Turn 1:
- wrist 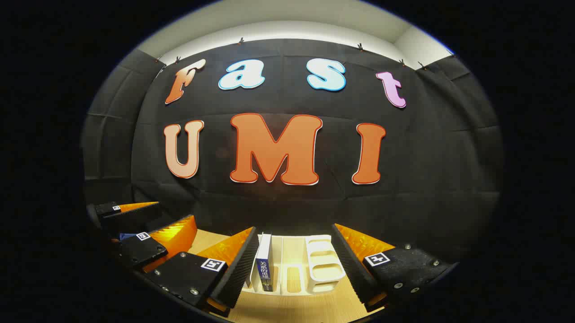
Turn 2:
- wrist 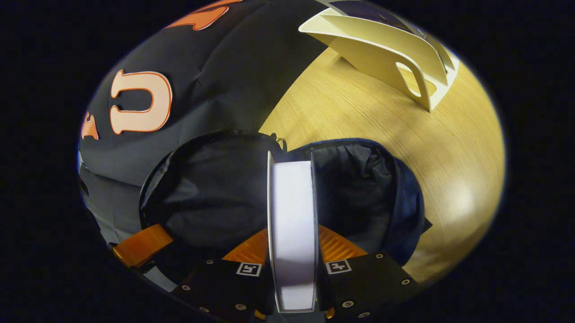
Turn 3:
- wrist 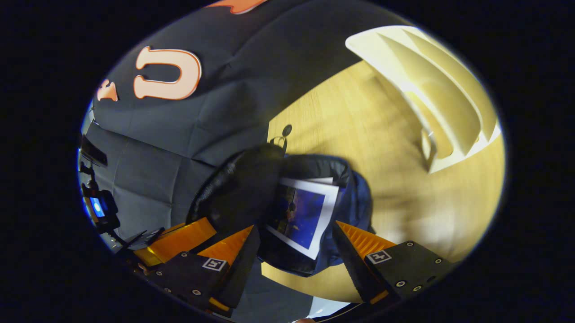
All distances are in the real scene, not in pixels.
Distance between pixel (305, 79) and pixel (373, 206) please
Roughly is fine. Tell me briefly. 49 centimetres
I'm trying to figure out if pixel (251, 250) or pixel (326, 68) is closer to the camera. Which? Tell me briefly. Should be pixel (251, 250).
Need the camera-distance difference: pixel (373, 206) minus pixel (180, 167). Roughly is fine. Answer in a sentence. Depth difference is -36 centimetres.
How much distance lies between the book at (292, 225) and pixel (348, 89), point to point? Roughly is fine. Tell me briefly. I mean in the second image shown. roughly 35 centimetres
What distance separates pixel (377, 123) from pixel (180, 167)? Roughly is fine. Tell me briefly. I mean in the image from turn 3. Just about 85 centimetres.
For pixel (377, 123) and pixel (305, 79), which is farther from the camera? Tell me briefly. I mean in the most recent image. Probably pixel (305, 79).
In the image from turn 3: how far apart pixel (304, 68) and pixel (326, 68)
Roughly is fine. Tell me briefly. About 8 centimetres apart.
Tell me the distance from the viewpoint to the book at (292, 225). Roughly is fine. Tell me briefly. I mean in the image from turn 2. Roughly 11 centimetres.
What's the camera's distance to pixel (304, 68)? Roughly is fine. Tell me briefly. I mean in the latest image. About 37 centimetres.
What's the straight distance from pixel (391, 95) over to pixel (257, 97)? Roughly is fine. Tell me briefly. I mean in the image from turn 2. Approximately 43 centimetres.
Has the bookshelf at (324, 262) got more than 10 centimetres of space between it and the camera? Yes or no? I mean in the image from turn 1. yes
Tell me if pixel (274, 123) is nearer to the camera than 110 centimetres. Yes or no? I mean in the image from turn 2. yes
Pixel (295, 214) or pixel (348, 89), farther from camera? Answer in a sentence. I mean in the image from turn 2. Pixel (348, 89) is the farther one.
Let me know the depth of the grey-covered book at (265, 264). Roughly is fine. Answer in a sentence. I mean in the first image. I'd estimate 29 centimetres.
